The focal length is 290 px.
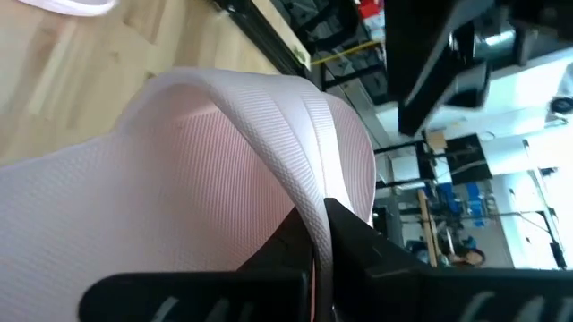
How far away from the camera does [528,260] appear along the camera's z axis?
3.756 metres

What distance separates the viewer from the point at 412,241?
125.48 inches

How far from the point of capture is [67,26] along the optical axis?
0.280 meters

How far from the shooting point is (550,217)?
369.1 centimetres

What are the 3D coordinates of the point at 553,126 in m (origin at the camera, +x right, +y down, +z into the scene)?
(3.346, -0.450, 3.674)

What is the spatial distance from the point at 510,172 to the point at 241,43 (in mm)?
4557

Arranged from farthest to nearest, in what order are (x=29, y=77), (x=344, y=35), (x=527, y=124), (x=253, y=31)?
(x=527, y=124)
(x=344, y=35)
(x=253, y=31)
(x=29, y=77)

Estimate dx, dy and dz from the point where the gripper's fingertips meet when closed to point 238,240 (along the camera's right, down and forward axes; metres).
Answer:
(-0.037, 0.020, 0.035)

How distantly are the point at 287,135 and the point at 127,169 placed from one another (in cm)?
8.2

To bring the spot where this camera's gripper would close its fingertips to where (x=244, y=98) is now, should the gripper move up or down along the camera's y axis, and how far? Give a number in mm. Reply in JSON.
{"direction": "up", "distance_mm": 38}

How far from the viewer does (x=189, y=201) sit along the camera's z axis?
140 mm

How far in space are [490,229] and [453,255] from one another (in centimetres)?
153.3

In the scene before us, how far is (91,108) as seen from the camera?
0.930 feet

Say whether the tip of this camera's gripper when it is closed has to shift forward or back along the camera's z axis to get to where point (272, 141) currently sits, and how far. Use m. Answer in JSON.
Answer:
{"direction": "back", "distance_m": 0.024}

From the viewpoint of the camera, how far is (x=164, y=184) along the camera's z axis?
13.5 cm

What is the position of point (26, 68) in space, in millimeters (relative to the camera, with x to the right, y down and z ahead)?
(-226, -79, 244)

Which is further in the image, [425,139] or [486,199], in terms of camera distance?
[486,199]

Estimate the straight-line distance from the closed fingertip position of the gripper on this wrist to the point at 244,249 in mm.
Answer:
54

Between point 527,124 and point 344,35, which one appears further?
point 527,124

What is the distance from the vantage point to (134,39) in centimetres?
34.4

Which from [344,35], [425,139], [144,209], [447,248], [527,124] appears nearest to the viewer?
[144,209]

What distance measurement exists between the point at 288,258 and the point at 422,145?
3671 millimetres

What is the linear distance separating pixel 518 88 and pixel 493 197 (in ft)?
4.850

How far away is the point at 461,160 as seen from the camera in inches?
118.52

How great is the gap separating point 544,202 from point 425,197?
199.7 cm

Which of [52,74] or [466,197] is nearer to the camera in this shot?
[52,74]

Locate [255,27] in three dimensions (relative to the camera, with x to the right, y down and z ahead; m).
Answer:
(-0.074, -0.273, 0.586)
